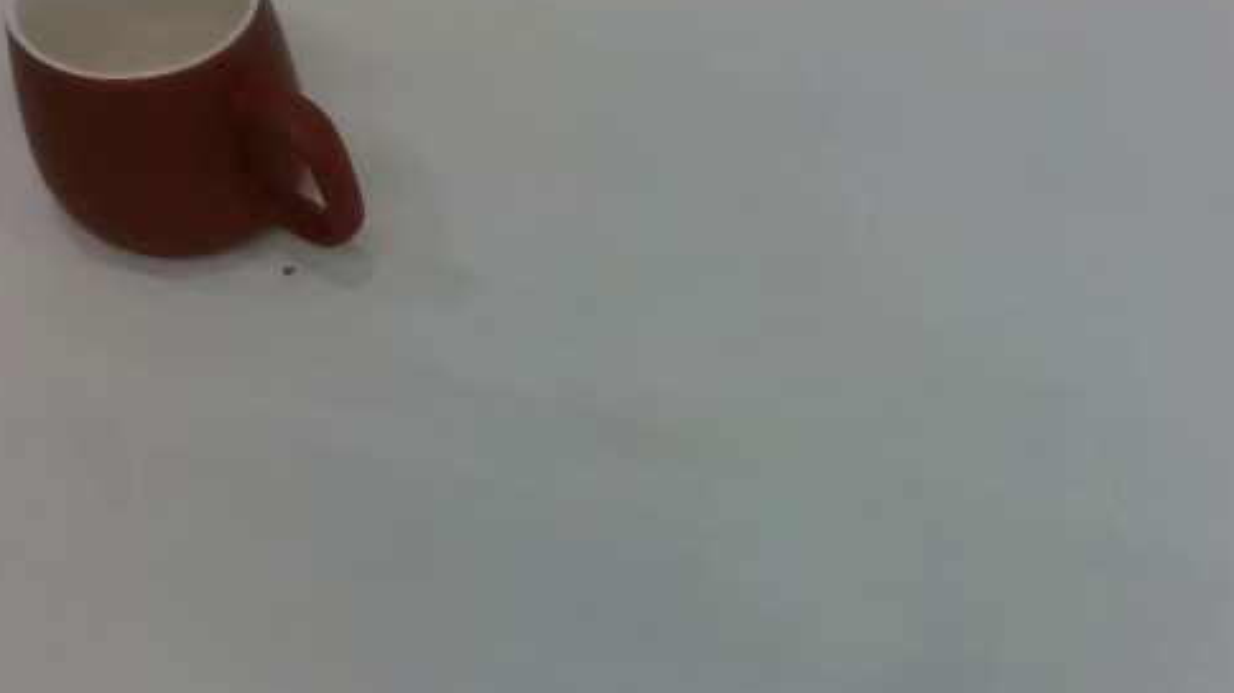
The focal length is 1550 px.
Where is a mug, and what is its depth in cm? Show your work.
Pixel: (174, 128)
Edges: (42, 169), (287, 49)
Apparent size = √((287 - 42)² + (169 - 49)²) = 273 px
True size ≈ 9.3 cm
Depth = focal length × true size / apparent size = 1550 × 9.3 / 273 = 52.8 cm
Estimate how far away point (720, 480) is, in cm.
54.2
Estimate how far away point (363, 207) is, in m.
0.59
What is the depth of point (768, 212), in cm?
60.6
